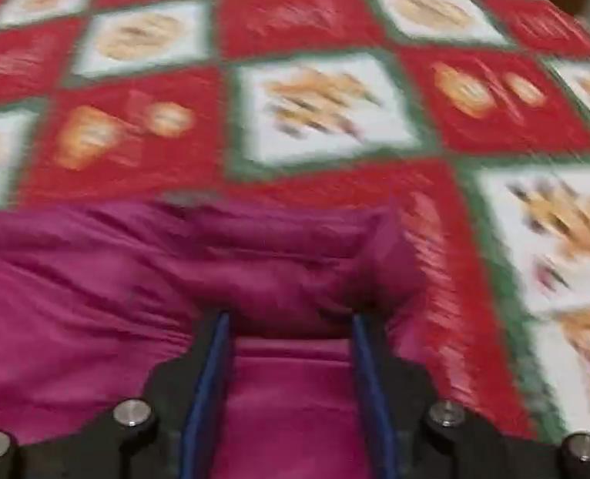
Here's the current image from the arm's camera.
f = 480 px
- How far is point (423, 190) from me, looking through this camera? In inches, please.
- 7.0 inches
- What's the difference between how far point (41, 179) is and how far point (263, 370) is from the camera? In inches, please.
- 2.4 inches
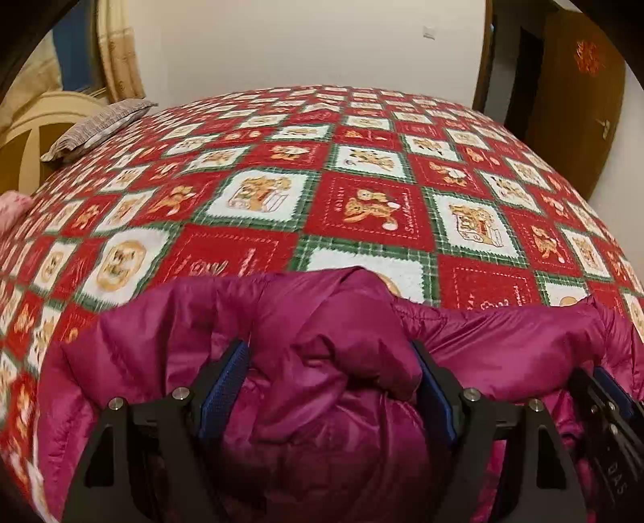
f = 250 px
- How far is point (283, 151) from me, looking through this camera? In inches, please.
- 9.9 inches
